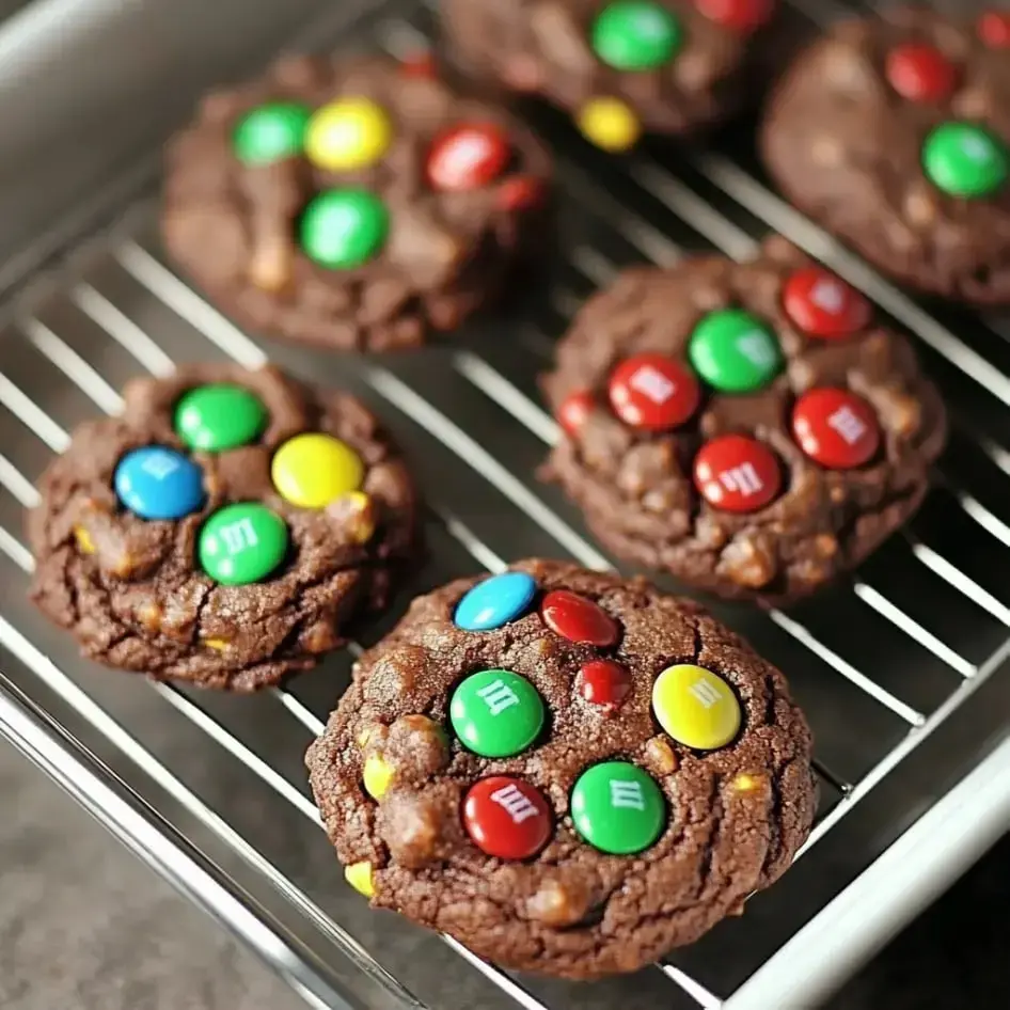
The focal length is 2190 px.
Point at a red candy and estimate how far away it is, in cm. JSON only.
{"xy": [653, 392], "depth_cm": 32.9}
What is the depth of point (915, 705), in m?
0.334
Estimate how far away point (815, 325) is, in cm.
33.8
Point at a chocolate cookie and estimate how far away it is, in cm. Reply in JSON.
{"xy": [564, 770], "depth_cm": 29.4}
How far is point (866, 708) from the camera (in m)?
0.334
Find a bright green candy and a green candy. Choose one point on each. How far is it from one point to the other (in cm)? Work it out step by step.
Bright green candy: at (496, 713), depth ≈ 29.5 cm
Green candy: at (735, 351), depth ≈ 33.4 cm
Offset across the image ≈ 6.3 cm
Depth offset = 33.4 - 29.5 = 3.9 cm
Straight-line distance = √(offset across the image² + depth offset²) = √(6.3² + 3.9²) = 7.4 cm
